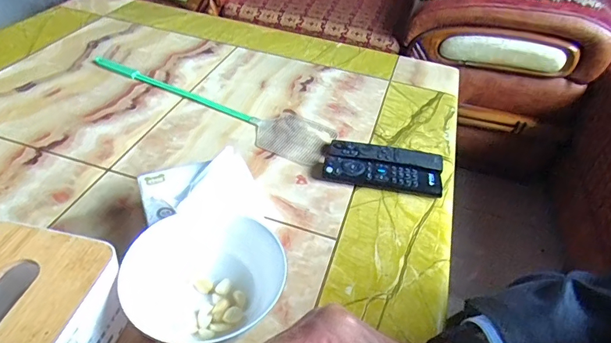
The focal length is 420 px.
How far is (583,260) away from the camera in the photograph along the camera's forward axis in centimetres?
88.7

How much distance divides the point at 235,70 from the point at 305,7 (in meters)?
0.57

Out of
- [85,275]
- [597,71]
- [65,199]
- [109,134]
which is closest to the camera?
[85,275]

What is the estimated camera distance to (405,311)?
1.411 feet

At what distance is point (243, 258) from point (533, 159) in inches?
44.08

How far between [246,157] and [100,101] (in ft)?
0.90

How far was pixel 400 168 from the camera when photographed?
1.884 feet

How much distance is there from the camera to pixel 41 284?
0.32 metres

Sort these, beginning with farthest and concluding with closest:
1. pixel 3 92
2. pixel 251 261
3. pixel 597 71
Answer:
pixel 597 71 > pixel 3 92 > pixel 251 261

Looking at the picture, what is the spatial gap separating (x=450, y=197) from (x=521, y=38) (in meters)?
0.75

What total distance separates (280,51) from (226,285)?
1.969 feet

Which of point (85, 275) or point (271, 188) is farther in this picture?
point (271, 188)

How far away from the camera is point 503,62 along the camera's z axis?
3.721 ft

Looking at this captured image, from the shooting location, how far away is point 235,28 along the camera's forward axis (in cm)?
91.8

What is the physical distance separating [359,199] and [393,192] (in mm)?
50

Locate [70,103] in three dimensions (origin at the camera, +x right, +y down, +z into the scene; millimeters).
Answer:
(-375, -109, 662)

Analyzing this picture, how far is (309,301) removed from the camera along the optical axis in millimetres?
432

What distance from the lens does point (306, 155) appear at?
0.61m

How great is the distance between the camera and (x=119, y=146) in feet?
1.93

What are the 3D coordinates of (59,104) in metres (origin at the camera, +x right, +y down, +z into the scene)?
(-0.388, -0.105, 0.655)

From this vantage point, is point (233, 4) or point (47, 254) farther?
point (233, 4)

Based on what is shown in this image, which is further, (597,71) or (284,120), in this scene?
(597,71)

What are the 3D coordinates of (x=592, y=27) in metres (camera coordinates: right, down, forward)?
(0.753, -0.379, 1.088)
